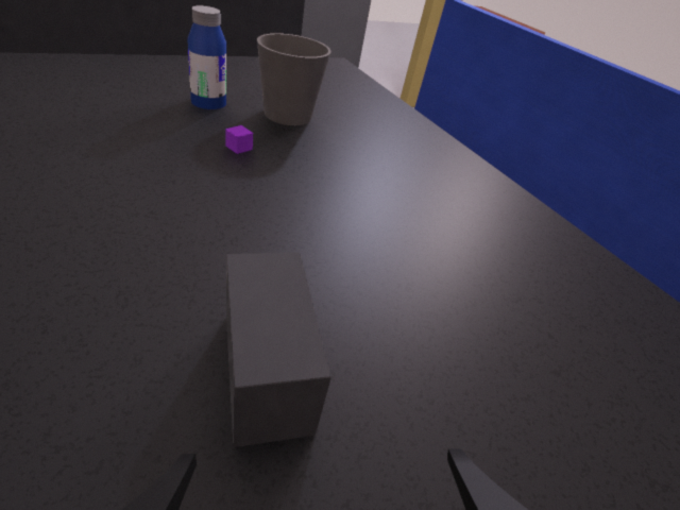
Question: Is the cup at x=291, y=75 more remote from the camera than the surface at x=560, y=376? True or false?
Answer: True

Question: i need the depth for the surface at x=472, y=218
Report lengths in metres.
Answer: Its depth is about 0.441 m.

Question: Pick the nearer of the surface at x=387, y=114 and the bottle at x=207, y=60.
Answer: The bottle at x=207, y=60 is in front.

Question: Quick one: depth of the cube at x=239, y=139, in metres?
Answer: About 0.449 m from the camera.

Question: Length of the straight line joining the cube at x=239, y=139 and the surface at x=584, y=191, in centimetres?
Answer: approx 53.1 cm

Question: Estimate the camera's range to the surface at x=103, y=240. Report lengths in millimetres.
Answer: Estimated at 326 mm.

